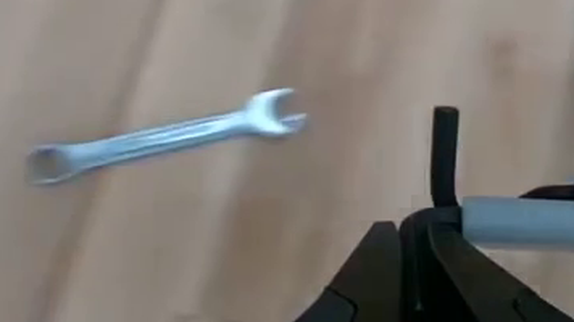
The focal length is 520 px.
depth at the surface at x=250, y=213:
10 inches
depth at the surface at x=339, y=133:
10 inches
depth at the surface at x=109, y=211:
9 inches
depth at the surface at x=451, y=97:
11 inches
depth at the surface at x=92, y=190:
9 inches
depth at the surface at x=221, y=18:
10 inches
